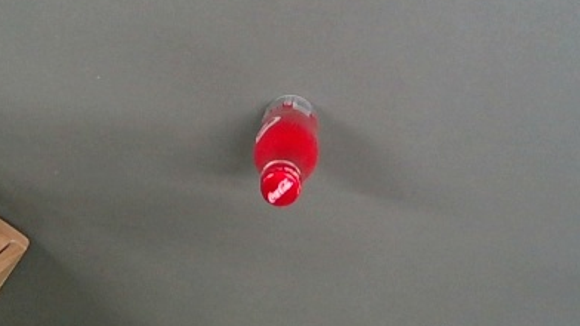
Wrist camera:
Toward the small red coke bottle @ column 286, row 140, how far does the cap @ column 280, row 181 need to go in each camera direction: left/right, up/down, forward/back?

right by 4 mm, up by 28 mm, forward by 47 mm

Would the cap @ column 280, row 181 be too wide to fit between fingers spread 10 mm apart? (Y/N)

Y

